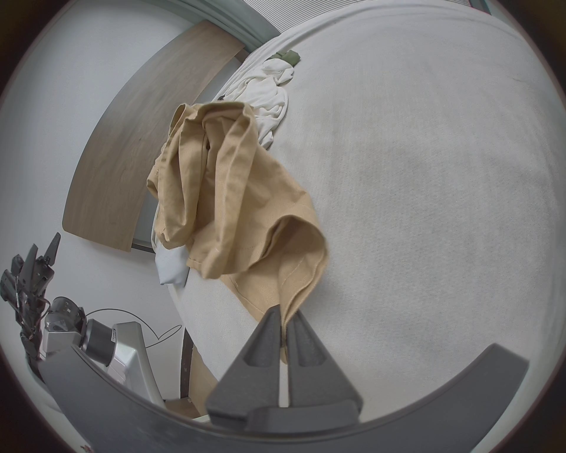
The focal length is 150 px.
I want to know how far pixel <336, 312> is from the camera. approx. 9.1 cm
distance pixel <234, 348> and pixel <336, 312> approx. 12.3 cm
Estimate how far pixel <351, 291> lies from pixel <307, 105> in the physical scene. approx. 21.6 cm
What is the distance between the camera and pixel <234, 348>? approx. 13.4 cm
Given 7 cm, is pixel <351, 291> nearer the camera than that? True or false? false
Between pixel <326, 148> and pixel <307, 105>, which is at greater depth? pixel <307, 105>
